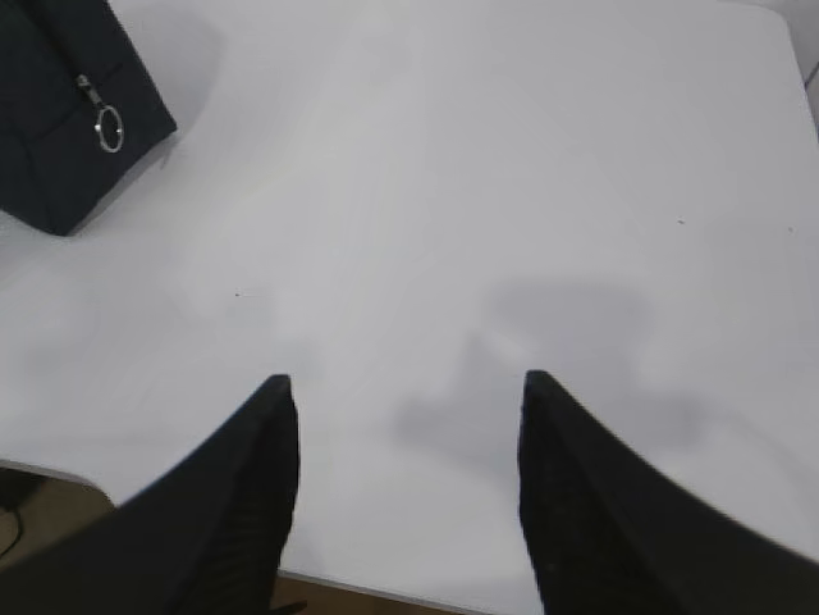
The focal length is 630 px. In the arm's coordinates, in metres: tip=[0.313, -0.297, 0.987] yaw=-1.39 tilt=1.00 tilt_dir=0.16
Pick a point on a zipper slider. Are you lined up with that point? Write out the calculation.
Zipper slider: pixel (104, 109)
Spot straight below the gripper: (384, 582)
Gap right in the picture ≈ -0.180 m
Gap up in the picture ≈ 0.272 m
Picture right, in the arm's axes = (cos(yaw), sin(yaw)) = (cos(-1.39), sin(-1.39)) = (0.180, -0.984)
Picture up, in the arm's axes = (-sin(yaw), cos(yaw)) = (0.984, 0.180)
Move = gap right × picture right + gap up × picture up = -0.180 × (0.180, -0.984) + 0.272 × (0.984, 0.180) = (0.235, 0.226) m
Target = tip + move = (0.313, -0.297) + (0.235, 0.226) = (0.548, -0.071) m
Distance to move = √(0.235² + 0.226²) = 0.326 m
Lined up (within 0.02 m)? 0.326 ≥ 0.02, so no
